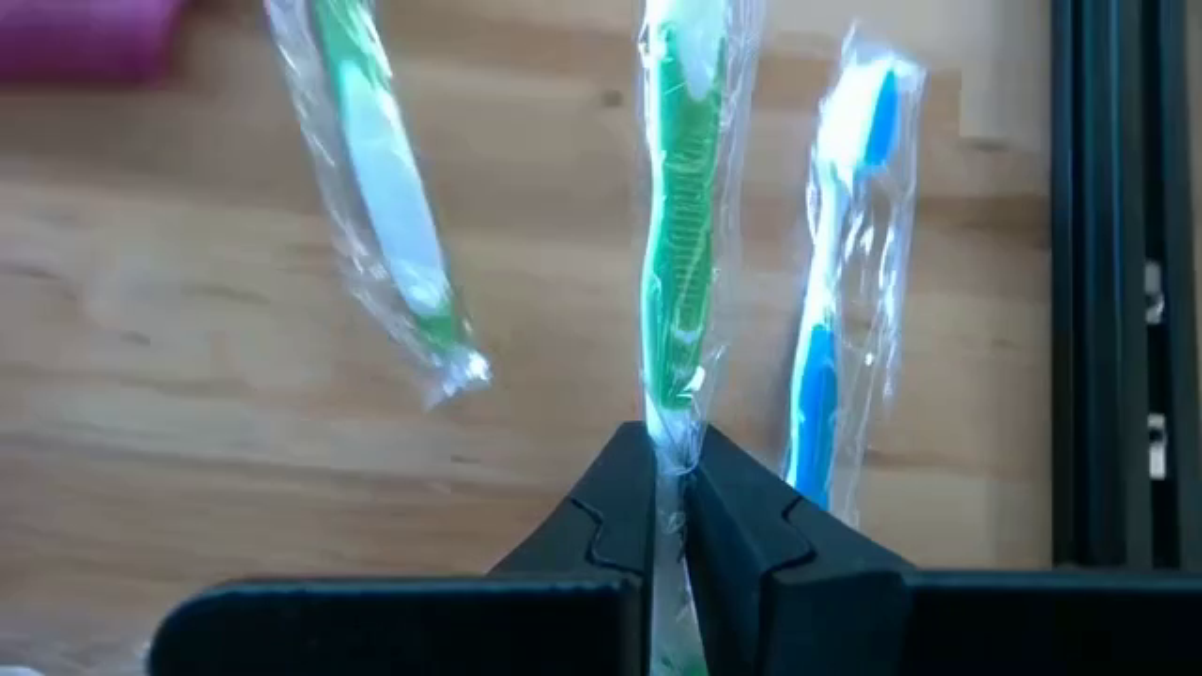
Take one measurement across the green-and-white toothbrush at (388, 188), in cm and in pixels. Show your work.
Physical span ≈ 2.4 cm
Edge pixels: (327, 209), (422, 178)
Span in the image = √((422 - 327)² + (209 - 178)²) = 100 px
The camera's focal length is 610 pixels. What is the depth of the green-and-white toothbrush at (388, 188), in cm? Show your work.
Distance from the camera = focal length × physical span / span in the image = 610 × 2.4 / 100 = 14.6 cm
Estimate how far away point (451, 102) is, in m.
0.15
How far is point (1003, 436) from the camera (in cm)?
14.8
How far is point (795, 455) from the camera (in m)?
0.14
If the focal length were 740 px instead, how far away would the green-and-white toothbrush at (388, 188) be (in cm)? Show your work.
Distance from the camera = focal length × physical span / span in the image = 740 × 2.4 / 100 = 17.8 cm
